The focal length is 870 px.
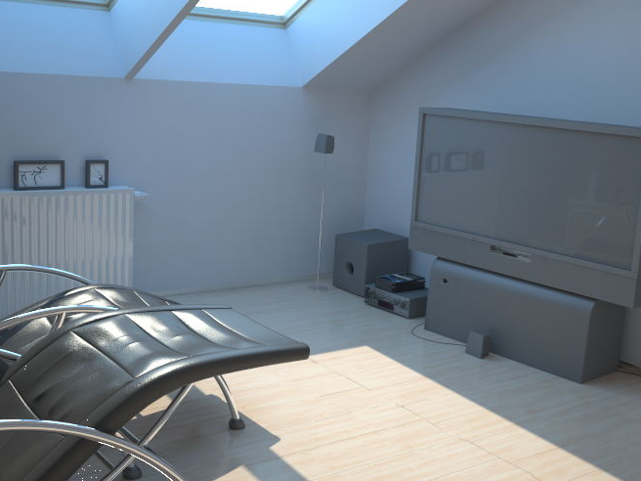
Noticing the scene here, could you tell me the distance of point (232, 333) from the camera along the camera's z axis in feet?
10.3

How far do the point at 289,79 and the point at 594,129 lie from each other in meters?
2.57

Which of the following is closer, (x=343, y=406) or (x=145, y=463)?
(x=145, y=463)

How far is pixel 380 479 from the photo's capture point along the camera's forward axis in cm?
358

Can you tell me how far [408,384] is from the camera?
468cm

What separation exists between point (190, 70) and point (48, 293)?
1763mm

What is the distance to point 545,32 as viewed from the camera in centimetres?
544

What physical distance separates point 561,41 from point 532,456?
272cm

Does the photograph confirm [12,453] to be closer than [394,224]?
Yes

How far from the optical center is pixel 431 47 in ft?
20.6

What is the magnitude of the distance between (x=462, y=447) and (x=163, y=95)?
10.6ft

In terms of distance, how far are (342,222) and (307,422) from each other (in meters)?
3.04

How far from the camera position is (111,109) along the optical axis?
18.7 feet

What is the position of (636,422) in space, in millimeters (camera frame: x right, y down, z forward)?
(1595, 920, 4298)

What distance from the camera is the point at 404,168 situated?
665 centimetres

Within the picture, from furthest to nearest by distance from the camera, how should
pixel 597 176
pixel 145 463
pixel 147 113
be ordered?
1. pixel 147 113
2. pixel 597 176
3. pixel 145 463

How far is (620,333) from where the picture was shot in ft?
16.5

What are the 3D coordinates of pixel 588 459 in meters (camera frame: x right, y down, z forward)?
(1.21, 0.99, 3.84)

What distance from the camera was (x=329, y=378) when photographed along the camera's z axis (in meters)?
4.71

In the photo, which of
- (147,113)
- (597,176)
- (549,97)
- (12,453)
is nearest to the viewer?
(12,453)

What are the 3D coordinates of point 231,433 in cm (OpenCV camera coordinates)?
(-40, 87, 396)

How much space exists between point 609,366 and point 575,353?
12.3 inches

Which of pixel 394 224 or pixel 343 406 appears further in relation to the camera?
pixel 394 224
